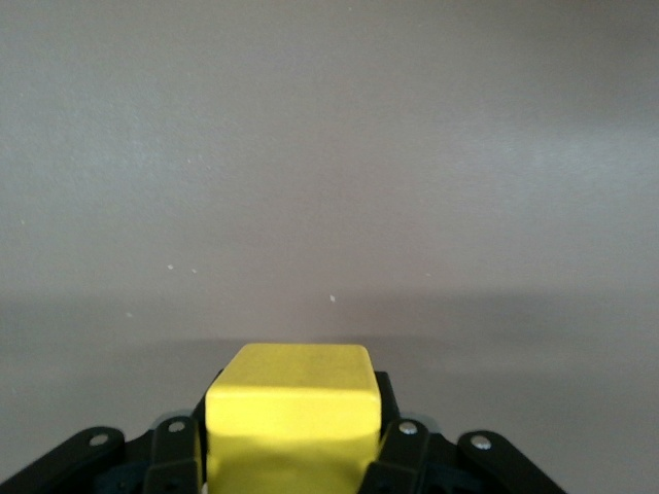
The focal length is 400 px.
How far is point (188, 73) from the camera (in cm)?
21.4
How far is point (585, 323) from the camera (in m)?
0.23
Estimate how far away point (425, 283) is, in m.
0.22
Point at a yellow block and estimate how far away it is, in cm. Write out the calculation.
Location: (293, 409)
Edges: (206, 418), (380, 418)
Size in the image = 380 - 206 = 174 px
Real size: about 5.0 cm
Depth = focal length * real size / size in the image = 400 * 5.0 / 174 = 11.5 cm
